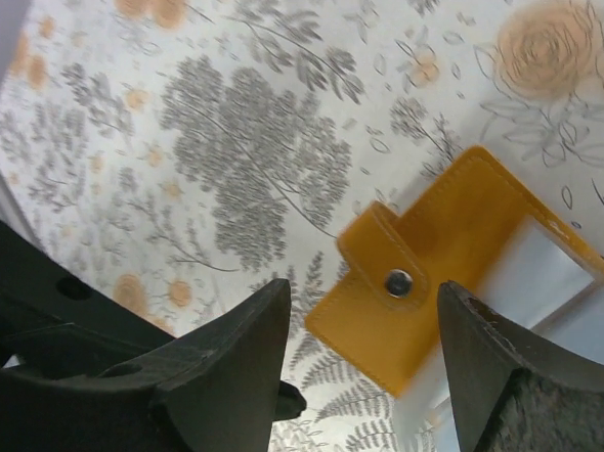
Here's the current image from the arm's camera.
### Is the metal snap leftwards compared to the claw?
No.

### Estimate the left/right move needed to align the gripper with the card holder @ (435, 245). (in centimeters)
Right 2.7 centimetres.

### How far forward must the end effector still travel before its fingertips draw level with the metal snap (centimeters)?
~0.8 centimetres.

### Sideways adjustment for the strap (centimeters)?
Right 0.3 centimetres.

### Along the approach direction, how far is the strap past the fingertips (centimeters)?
~1.8 centimetres.

